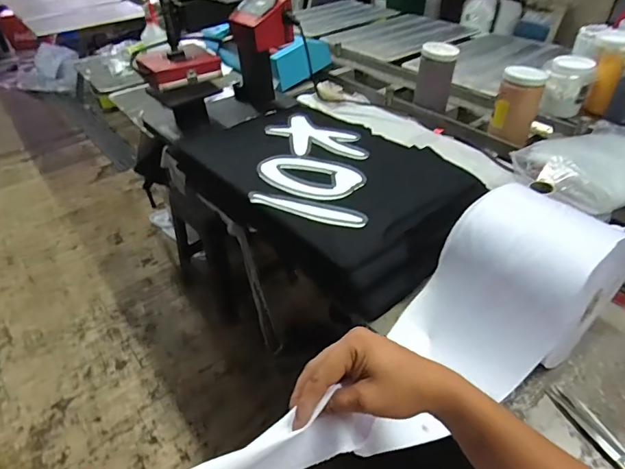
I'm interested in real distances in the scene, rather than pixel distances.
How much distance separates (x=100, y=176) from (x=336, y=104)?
1809mm

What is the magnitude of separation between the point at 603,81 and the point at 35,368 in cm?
199.0

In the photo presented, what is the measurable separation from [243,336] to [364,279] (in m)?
1.025

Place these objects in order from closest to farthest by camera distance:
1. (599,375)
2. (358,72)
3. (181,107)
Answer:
(599,375) < (181,107) < (358,72)

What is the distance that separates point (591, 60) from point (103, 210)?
213.6cm

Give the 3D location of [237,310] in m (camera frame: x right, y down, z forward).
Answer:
(-0.272, 0.277, 1.586)

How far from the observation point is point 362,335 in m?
0.375

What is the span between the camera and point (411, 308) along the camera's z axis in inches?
24.25

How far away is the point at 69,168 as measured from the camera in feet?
8.405

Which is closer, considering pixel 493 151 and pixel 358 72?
pixel 493 151

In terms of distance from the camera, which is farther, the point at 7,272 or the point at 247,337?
the point at 7,272

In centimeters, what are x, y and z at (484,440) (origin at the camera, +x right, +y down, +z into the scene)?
(14.1, 16.9, 35.9)

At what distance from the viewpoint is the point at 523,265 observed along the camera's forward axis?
1.734 ft

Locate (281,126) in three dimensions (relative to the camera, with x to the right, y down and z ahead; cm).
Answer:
(-7.2, -24.9, 100.9)

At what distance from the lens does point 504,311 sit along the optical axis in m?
0.540

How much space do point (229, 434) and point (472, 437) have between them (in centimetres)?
111.7

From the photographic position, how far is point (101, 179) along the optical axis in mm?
2474

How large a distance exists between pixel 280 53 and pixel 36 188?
180.6 cm

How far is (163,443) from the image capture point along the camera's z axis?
132.6 cm

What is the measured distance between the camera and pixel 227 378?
1467 mm

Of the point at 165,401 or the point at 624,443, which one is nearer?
the point at 624,443

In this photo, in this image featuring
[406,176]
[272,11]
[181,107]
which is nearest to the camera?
[406,176]

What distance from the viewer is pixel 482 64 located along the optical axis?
1530 millimetres
